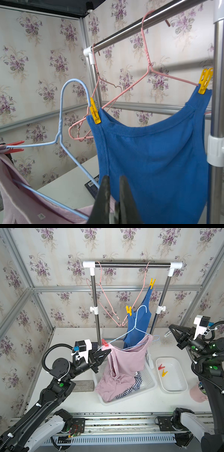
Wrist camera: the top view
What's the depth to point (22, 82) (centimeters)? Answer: Approximately 72.5 centimeters.
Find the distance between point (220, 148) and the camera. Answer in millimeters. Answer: Approximately 210 millimeters.
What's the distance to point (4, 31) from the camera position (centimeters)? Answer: Approximately 65.2 centimeters.
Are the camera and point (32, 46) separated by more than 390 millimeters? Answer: Yes.
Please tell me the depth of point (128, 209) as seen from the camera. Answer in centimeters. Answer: Approximately 6.4 centimeters.
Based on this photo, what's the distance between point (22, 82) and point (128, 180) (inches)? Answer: Approximately 29.8 inches.
